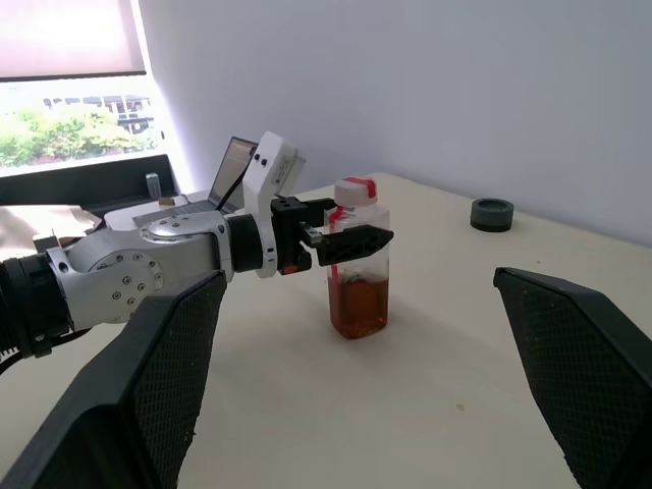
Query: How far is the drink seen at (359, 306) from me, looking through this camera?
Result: Roughly 15.0 in.
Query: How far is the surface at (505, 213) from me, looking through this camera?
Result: Roughly 24.2 in.
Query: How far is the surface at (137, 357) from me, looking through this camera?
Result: Roughly 2.4 in.
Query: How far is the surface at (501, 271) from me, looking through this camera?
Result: Roughly 4.0 in.
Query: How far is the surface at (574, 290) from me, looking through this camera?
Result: Roughly 3.0 in.
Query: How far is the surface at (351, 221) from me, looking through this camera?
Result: Roughly 13.0 in.
